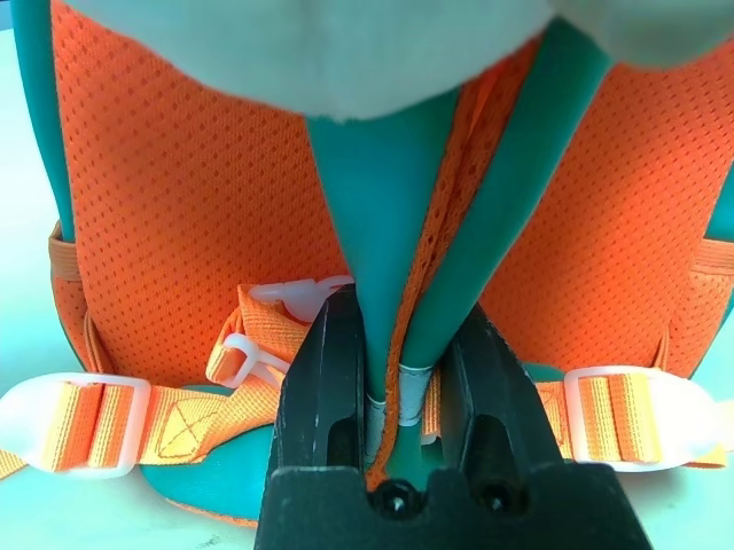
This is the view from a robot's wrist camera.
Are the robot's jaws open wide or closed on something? They are closed on something.
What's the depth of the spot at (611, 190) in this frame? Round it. 5 inches
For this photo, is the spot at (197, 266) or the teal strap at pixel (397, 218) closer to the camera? the teal strap at pixel (397, 218)
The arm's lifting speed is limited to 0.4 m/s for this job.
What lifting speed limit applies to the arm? 0.4 m/s
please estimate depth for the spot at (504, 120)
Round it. 3 inches
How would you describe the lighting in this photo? Bright, with washed-out highlights
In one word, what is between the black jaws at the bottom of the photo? Strap
